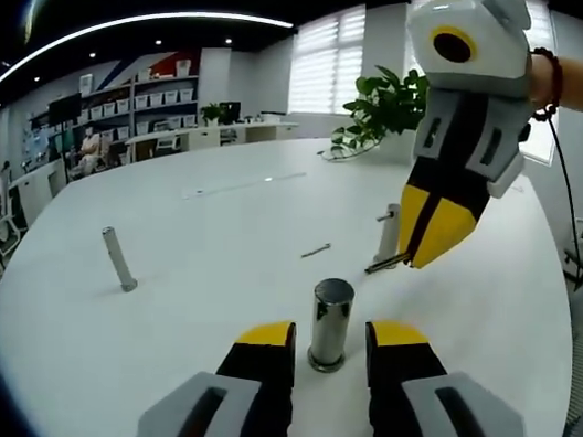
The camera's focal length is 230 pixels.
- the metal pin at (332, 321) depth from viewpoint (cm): 10.8
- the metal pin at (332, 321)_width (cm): 1.8
